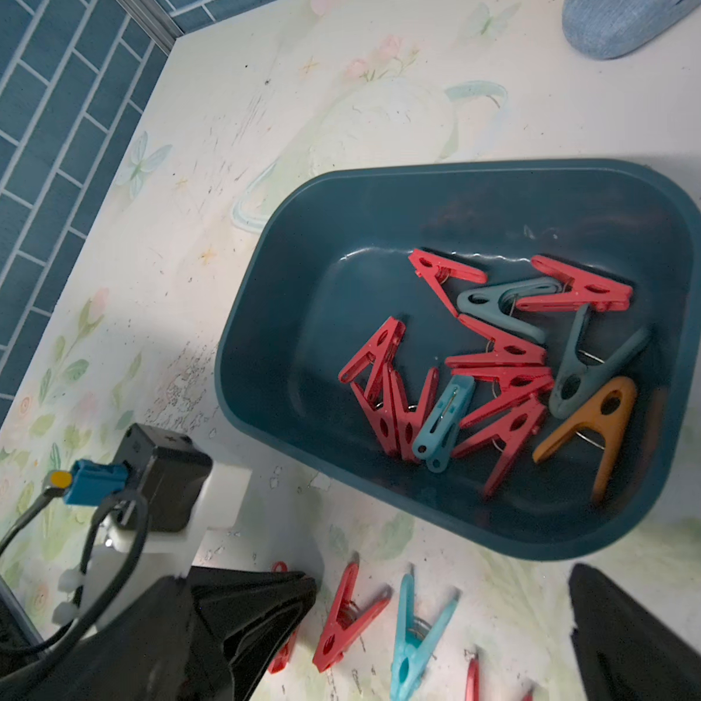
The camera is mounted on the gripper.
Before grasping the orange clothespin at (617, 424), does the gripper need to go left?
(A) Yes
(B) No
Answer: B
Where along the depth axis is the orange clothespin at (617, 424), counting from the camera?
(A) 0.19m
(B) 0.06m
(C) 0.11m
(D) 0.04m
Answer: A
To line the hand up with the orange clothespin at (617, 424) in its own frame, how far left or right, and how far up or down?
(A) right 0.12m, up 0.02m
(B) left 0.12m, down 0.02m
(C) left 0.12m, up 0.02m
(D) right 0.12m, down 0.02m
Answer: D
